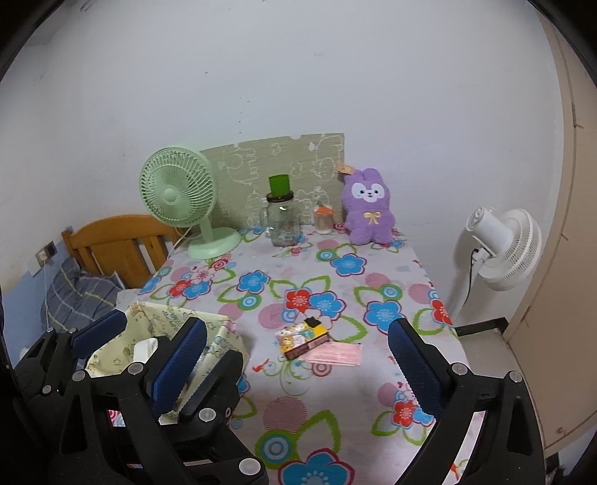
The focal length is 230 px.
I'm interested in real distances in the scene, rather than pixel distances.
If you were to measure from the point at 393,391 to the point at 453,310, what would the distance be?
0.73 m

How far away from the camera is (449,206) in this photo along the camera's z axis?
2.131 ft

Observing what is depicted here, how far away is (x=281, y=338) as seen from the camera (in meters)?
0.33

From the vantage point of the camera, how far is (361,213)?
56.9cm

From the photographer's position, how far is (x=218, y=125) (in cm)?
58.5

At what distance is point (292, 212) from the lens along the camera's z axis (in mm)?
585

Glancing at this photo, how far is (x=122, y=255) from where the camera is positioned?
32.77 inches

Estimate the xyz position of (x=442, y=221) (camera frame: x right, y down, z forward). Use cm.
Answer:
(50.9, -12.0, 68.1)

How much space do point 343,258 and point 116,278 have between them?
103.9 cm

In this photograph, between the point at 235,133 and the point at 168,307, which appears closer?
the point at 168,307

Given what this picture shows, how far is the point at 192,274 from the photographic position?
21.77 inches

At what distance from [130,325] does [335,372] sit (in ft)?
1.10

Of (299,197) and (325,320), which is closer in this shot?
(325,320)

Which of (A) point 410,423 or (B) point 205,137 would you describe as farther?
(B) point 205,137

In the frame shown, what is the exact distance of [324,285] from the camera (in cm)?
46.7

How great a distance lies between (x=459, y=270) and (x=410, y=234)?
31.7cm

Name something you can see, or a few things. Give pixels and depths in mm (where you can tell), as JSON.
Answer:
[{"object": "pink paper slip", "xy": [339, 354], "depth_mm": 313}, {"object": "white fan", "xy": [503, 246]}, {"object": "cartoon-printed box", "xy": [302, 337], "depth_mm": 321}]

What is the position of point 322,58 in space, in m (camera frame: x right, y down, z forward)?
(0.073, -0.545, 0.459)
